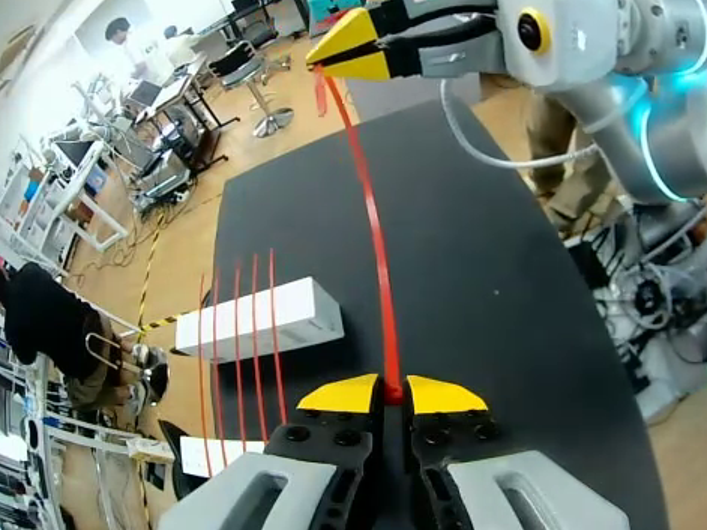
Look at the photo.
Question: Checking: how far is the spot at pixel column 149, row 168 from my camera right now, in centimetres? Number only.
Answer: 224.3

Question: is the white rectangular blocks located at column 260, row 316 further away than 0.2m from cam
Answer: Yes

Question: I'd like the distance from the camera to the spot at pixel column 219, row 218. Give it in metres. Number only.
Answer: 0.771

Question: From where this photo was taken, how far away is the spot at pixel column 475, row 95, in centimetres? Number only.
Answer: 170.3

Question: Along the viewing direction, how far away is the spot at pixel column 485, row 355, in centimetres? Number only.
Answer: 42.1

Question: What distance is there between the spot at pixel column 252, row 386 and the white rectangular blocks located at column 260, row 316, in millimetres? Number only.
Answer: 162

